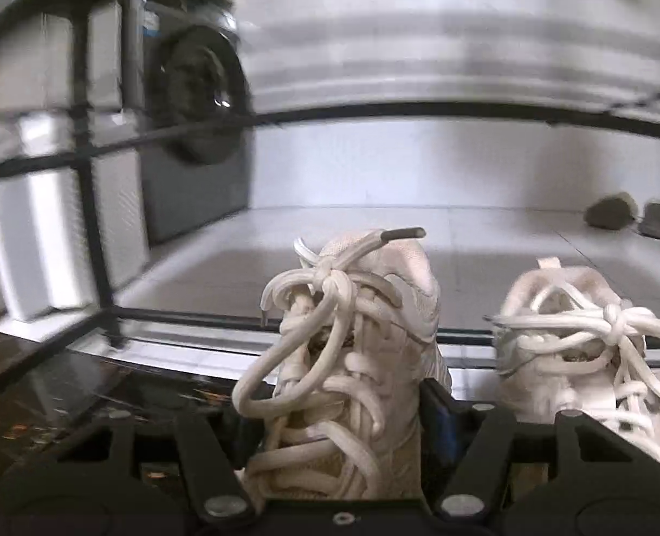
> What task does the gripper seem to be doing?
It seems to be picking up or placing a shoe on a rack.
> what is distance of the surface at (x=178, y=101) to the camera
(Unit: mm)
1066 millimeters
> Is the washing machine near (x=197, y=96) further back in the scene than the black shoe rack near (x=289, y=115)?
yes
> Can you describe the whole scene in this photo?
A black gripper is at the bottom of the view, close to a pair of lace-up shoes beside a thin-barred black metal frame. Behind them is a pale tiled floor and a white wall, with a front-loading appliance on the left. Two dark objects rest on the floor at the far right.
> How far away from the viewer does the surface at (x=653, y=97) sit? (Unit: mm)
969 millimeters
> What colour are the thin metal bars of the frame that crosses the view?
The metal bars are black.
